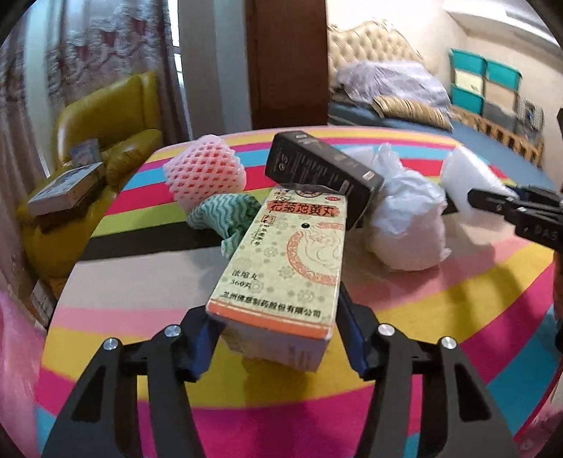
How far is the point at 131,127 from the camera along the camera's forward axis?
1123 millimetres

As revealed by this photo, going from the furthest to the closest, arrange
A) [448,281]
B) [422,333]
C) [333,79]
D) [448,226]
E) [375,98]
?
[333,79] > [375,98] > [448,226] > [448,281] > [422,333]

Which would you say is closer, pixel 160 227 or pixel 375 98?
pixel 160 227

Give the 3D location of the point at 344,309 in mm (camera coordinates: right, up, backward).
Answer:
(28, -36, -93)

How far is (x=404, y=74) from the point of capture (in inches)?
56.07

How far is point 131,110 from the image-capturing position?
1076 millimetres

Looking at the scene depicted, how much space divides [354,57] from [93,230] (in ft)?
8.106

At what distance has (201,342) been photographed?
7.5cm

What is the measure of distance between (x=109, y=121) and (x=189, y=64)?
2.215 feet

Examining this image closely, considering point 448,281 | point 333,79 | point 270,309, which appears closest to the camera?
point 270,309

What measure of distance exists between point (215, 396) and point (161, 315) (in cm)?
7.5

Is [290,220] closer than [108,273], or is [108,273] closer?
[290,220]

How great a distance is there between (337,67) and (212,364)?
2314 millimetres

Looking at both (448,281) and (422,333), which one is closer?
(422,333)

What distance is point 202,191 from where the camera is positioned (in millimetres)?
204

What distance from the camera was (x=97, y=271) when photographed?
17.5 centimetres

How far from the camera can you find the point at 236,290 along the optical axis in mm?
93

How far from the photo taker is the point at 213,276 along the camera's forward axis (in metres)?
0.171

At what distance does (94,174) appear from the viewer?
2.728 ft

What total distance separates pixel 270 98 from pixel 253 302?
2.471 feet

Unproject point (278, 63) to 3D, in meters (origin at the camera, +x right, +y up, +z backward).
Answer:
(-0.010, 0.556, -0.606)

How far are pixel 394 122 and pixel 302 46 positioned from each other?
881 millimetres

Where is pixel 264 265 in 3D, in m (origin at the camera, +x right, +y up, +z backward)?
(-0.008, -0.017, -0.103)
